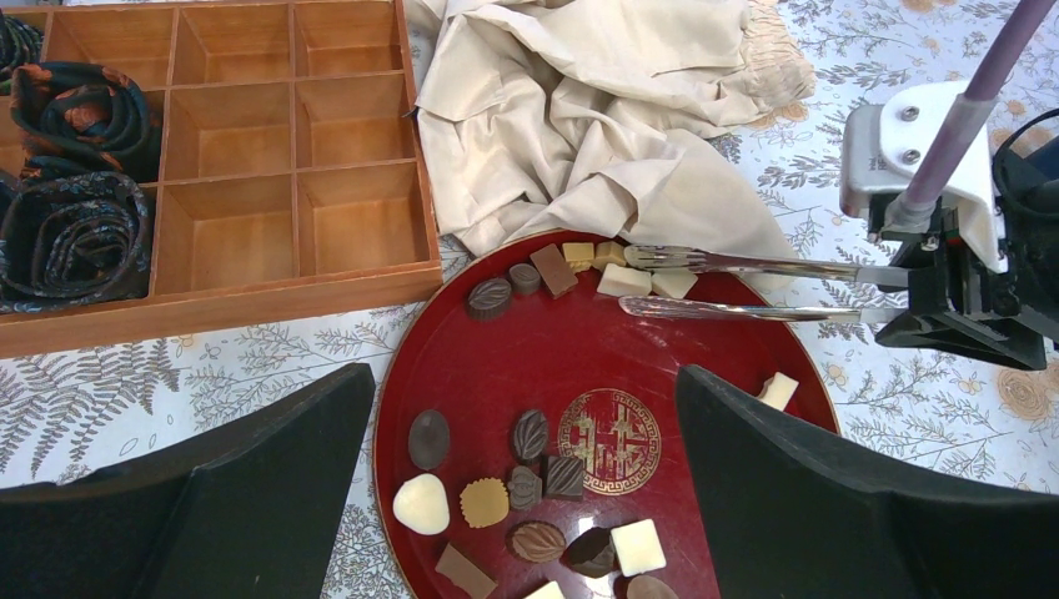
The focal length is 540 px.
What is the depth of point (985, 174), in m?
0.20
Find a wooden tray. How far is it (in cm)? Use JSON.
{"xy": [296, 233], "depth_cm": 35.1}
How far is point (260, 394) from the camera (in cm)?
34.7
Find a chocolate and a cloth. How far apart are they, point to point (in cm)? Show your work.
Chocolate: at (428, 436), depth ≈ 32.7 cm
Cloth: at (86, 117), depth ≈ 33.6 cm
Gap across the image ≈ 29.6 cm
Depth gap = 33.6 - 32.7 = 0.9 cm
Distance = √(gap across the image² + depth gap²) = √(29.6² + 0.9²) = 29.6 cm
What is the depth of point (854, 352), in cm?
40.8
